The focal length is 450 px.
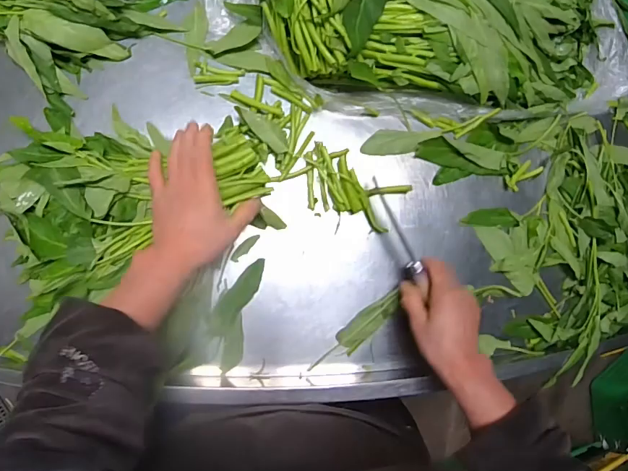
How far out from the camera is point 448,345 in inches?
17.48

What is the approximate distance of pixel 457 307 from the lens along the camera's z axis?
459 mm

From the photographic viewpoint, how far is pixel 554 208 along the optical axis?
598mm

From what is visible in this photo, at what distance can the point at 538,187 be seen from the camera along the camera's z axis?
2.002 feet

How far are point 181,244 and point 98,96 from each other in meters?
0.26

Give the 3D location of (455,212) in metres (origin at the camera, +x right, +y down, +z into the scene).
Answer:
(0.189, -0.027, 0.573)

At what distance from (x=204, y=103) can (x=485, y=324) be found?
1.564ft

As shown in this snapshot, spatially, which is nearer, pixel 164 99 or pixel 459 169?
pixel 164 99

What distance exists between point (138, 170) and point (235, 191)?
0.374ft

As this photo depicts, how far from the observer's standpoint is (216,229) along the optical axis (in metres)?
0.42

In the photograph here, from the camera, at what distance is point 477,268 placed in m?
0.58

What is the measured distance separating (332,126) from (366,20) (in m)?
0.14

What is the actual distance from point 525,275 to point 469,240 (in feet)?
0.34

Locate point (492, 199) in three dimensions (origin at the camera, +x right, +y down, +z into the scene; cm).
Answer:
(25.5, -4.4, 59.3)

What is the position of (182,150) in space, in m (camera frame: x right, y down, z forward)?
(-0.137, -0.090, 0.447)

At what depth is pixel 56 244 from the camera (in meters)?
0.44

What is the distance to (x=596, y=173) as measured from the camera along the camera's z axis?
0.58m

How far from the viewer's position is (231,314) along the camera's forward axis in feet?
1.67

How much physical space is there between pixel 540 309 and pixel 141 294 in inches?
21.24
